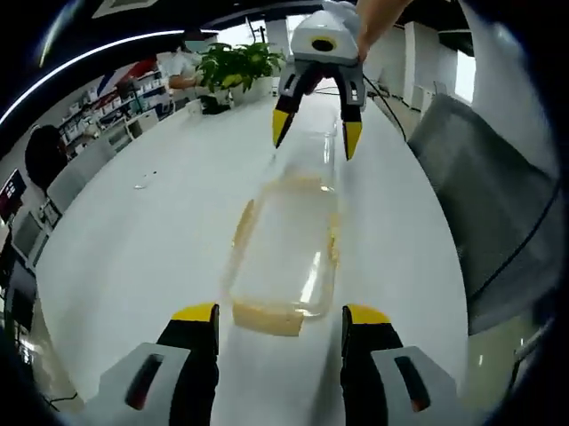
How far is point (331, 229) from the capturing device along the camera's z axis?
0.712 ft

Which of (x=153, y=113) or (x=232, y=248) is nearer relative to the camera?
(x=232, y=248)

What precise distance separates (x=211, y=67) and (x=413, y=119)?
3.678 meters

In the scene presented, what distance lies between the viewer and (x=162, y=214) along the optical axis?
0.888 feet

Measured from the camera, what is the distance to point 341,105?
185 millimetres

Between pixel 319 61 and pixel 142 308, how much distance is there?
373 millimetres

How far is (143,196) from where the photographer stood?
0.318 meters

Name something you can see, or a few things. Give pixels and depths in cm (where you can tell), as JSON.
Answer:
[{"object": "clear plastic food container", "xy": [284, 248]}, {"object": "potted plant", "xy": [233, 64], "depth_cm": 53.4}, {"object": "white table", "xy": [133, 239], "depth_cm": 24.0}, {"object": "grey chair", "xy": [479, 213]}]

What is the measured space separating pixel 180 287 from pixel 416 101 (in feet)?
16.214

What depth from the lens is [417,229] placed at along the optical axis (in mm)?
202

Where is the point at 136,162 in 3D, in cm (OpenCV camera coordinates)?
(-48.1, -18.7, 46.5)

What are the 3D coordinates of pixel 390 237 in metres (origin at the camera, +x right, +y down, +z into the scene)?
(0.133, 0.022, 0.201)

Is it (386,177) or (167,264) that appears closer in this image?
(167,264)

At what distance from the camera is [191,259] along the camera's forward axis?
0.208 metres

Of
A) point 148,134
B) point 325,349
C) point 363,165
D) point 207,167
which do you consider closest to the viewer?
point 325,349

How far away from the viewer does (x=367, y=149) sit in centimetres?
34.0

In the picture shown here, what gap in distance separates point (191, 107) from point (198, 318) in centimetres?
83.5

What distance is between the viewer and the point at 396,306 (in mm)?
146
